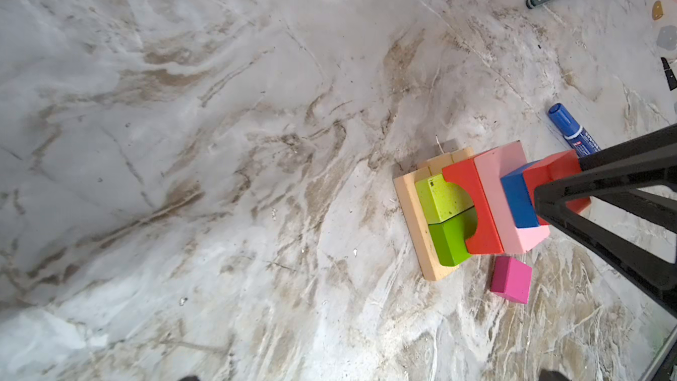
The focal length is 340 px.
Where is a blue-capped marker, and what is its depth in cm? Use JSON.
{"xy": [575, 133], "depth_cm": 35.6}
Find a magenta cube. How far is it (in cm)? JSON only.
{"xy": [511, 274], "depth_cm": 28.3}
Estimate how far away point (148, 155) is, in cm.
18.0
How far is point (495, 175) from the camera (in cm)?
20.3
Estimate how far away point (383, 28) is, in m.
0.265
